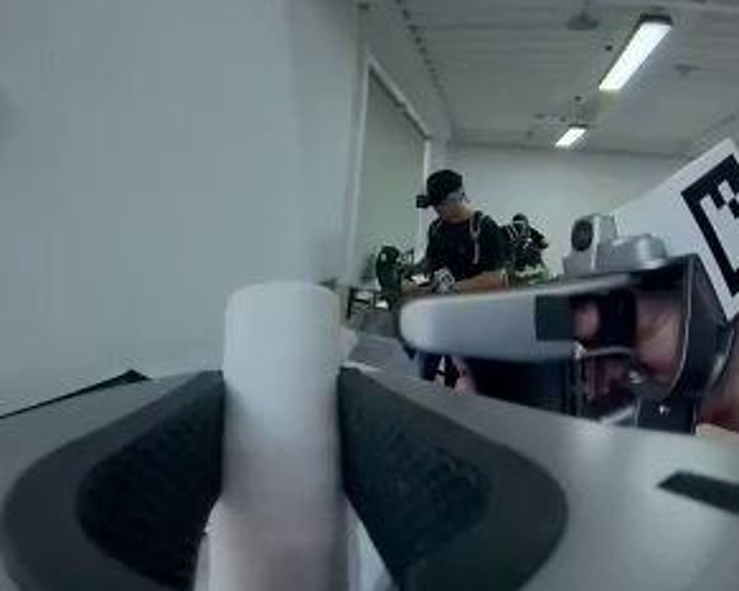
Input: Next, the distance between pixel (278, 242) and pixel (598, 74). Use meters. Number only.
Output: 3.56
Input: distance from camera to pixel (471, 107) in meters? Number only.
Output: 4.61
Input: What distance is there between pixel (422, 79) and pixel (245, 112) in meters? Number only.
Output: 3.12
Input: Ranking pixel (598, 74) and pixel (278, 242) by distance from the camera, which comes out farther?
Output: pixel (598, 74)
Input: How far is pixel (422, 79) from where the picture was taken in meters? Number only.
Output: 3.65
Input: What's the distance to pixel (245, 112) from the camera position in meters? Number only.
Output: 1.17
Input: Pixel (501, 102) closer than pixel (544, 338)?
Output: no
